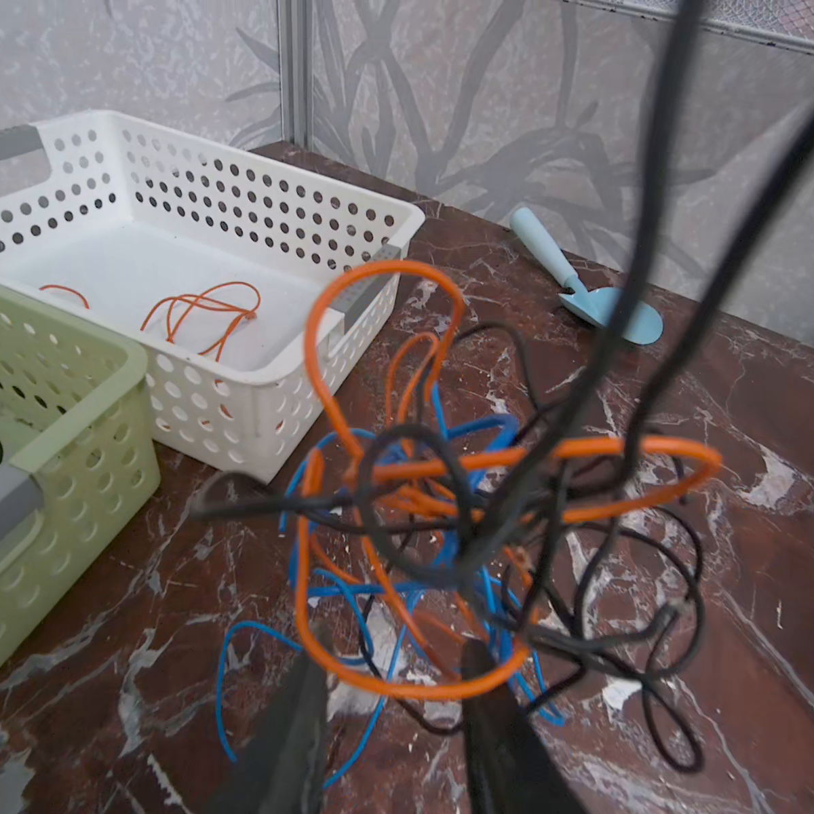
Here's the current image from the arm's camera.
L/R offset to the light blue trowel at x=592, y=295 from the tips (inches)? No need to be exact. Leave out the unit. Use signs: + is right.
+7
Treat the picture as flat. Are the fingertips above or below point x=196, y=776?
above
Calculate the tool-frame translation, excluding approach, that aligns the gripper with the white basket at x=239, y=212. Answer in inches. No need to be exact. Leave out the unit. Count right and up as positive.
(-5, +2)
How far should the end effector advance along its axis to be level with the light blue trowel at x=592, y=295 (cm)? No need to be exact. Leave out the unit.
37
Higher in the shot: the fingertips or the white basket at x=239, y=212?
the white basket at x=239, y=212
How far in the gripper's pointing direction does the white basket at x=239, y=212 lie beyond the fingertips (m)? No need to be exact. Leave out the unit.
0.35
